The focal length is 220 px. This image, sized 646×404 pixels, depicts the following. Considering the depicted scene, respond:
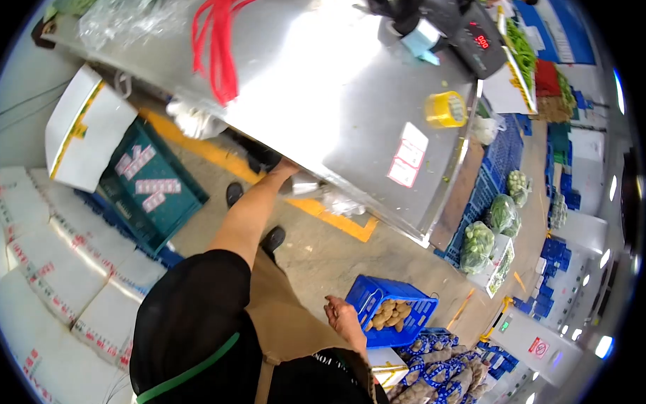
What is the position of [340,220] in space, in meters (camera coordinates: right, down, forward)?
(0.108, 0.114, 1.349)

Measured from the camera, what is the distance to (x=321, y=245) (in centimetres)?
135.6

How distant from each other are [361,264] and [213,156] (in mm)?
1215

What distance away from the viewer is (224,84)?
32.8cm

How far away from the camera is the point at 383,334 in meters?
1.468

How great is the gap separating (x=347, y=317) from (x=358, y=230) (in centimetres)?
98.1

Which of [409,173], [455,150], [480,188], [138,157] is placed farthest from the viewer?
[480,188]

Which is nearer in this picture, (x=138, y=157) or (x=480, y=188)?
(x=138, y=157)

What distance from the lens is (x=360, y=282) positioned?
146.3cm

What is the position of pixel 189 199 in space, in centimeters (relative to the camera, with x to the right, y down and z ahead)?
(-74.4, -1.6, 105.1)

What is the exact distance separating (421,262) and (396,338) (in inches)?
27.62

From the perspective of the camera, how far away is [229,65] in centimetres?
32.3

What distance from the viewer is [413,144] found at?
1.603ft

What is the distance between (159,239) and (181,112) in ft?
2.882

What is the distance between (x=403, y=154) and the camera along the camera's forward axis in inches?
19.21

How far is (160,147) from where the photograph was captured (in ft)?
2.961

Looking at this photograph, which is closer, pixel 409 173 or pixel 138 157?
pixel 409 173

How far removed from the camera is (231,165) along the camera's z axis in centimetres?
111.6

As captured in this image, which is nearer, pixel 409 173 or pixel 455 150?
pixel 409 173

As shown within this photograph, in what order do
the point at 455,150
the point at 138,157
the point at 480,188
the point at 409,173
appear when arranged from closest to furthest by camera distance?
the point at 409,173
the point at 455,150
the point at 138,157
the point at 480,188

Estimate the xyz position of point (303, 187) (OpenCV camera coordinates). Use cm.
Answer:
(-5.3, -4.1, 60.8)

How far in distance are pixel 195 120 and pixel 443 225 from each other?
40.95 inches

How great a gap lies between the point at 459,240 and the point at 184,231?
2.159 metres
